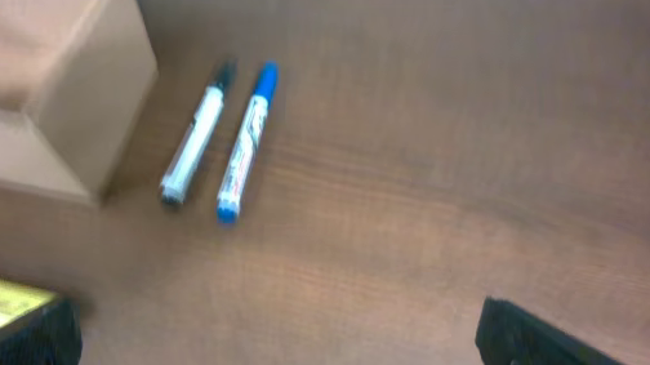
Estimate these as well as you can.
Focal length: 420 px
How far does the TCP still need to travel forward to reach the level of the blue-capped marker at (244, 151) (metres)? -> Roughly 0.212 m ahead of the tips.
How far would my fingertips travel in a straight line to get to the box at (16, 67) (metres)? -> approx 0.374 m
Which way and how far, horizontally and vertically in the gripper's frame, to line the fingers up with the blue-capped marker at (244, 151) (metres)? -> Move the gripper 0.029 m to the left and 0.048 m down.
